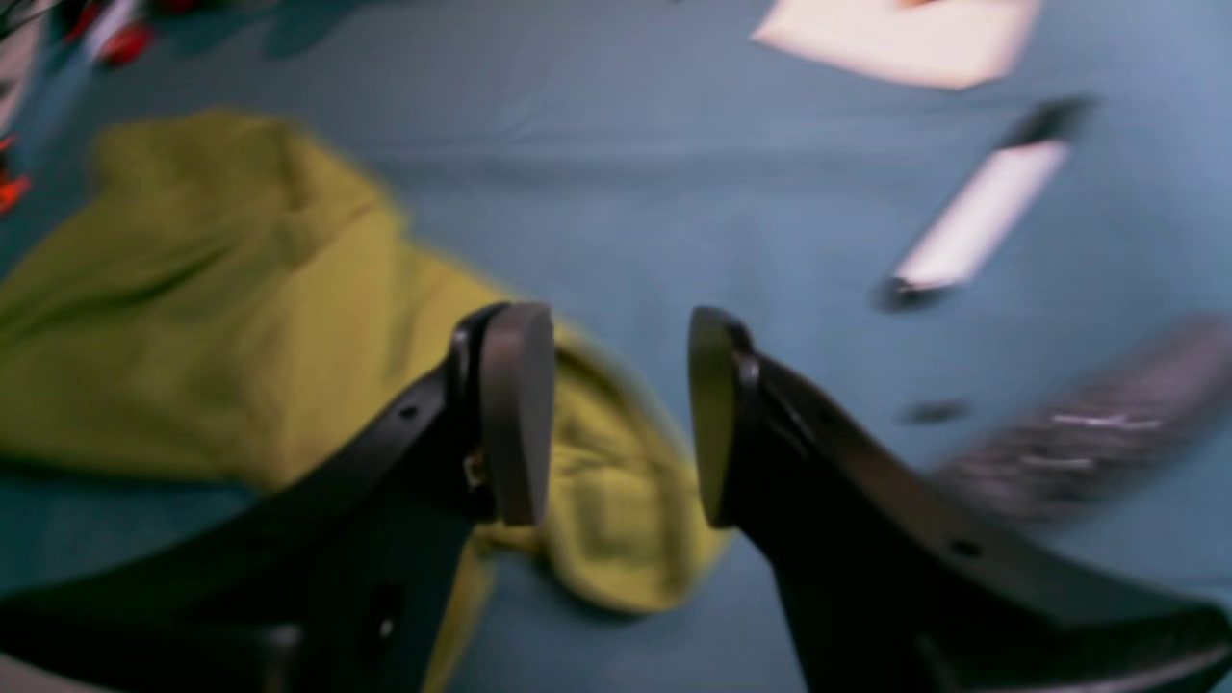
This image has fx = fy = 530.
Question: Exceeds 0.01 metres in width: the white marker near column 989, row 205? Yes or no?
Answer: Yes

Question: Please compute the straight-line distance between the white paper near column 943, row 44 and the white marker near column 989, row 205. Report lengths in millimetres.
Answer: 106 millimetres

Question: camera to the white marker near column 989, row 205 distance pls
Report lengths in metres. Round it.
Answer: 0.27 metres

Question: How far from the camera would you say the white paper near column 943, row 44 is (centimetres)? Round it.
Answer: 30 centimetres

